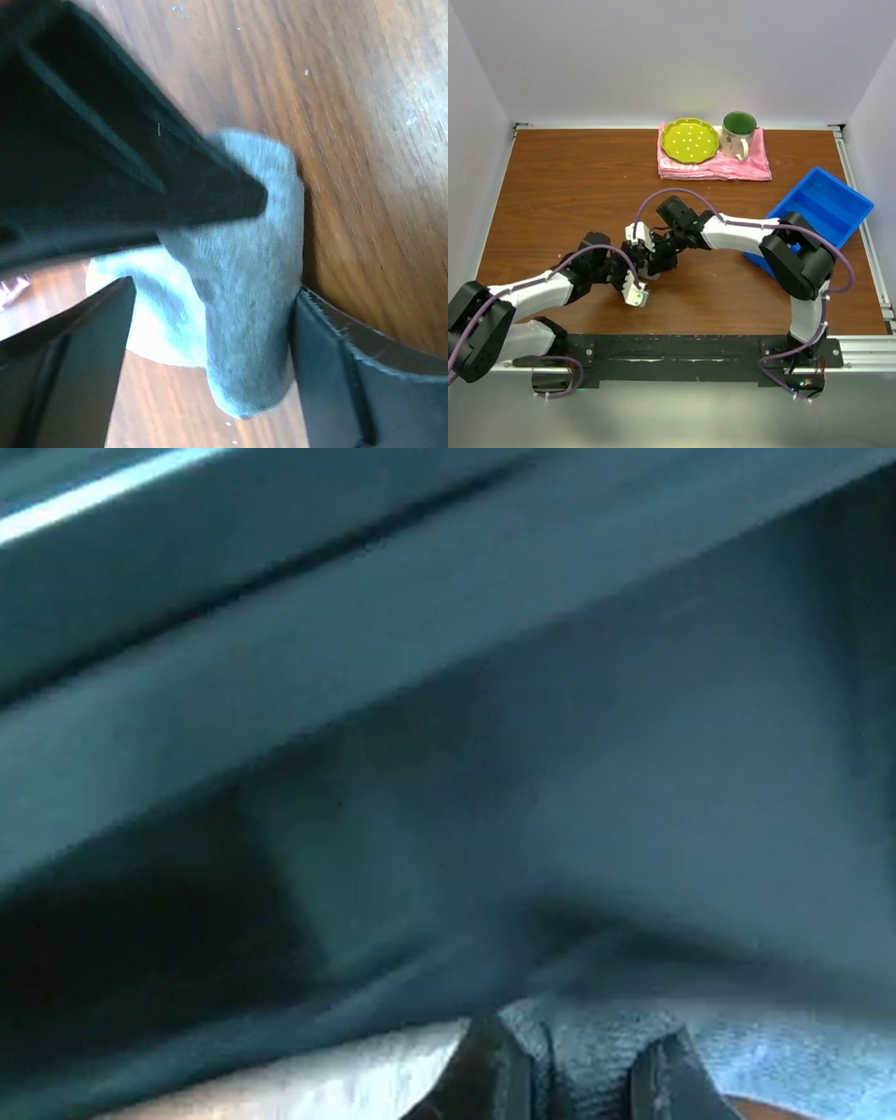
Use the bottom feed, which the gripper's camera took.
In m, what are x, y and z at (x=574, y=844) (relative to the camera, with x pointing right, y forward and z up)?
(0.008, 0.073, -0.004)

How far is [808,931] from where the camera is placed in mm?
86

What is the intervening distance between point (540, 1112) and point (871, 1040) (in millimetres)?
71

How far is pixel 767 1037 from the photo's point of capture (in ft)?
0.520

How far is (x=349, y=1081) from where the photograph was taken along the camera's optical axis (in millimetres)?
180

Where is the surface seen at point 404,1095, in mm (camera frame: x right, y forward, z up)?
(-7, 177, -49)

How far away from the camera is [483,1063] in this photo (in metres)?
0.116

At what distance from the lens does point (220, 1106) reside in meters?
0.186

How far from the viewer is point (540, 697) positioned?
0.218ft

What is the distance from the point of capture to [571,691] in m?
0.067

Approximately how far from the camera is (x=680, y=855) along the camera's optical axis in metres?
0.077

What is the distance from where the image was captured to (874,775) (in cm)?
8.0

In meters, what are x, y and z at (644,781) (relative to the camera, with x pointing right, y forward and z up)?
(0.012, 0.071, 0.000)
